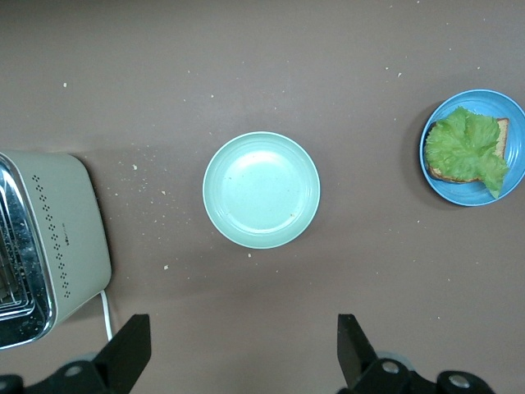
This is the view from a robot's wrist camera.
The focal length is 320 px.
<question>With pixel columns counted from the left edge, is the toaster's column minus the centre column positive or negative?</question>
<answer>negative</answer>
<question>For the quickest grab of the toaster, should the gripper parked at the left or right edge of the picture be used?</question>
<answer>left</answer>
